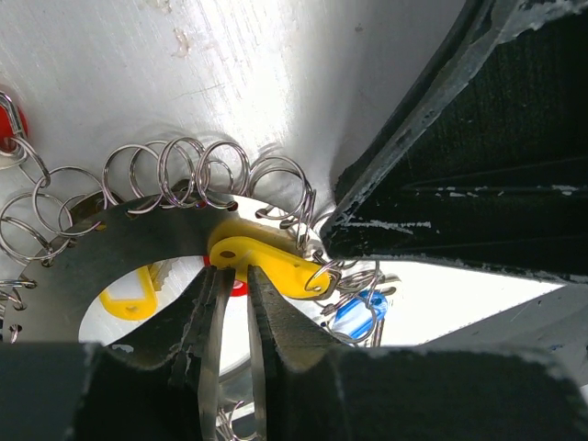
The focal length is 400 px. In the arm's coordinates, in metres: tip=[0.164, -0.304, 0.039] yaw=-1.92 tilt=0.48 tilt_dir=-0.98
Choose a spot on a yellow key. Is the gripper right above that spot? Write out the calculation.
Yellow key: pixel (237, 253)
Spot straight below the gripper: (235, 273)
Offset right in the image ≈ 0.000 m
Offset up in the image ≈ 0.011 m
Image right, in the arm's axes = (cos(yaw), sin(yaw)) = (cos(-1.92), sin(-1.92)) = (-0.342, -0.940)
Image up, in the arm's axes = (-sin(yaw), cos(yaw)) = (0.940, -0.342)
Move = offset right × image right + offset up × image up = 0.000 × (-0.342, -0.940) + 0.011 × (0.940, -0.342) = (0.010, -0.004) m
Target = tip + move = (0.164, -0.304) + (0.010, -0.004) = (0.174, -0.308) m
Length of the move = √(0.010² + (-0.004)²) = 0.011 m
Lined up (within 0.02 m)? 0.011 < 0.02, so yes
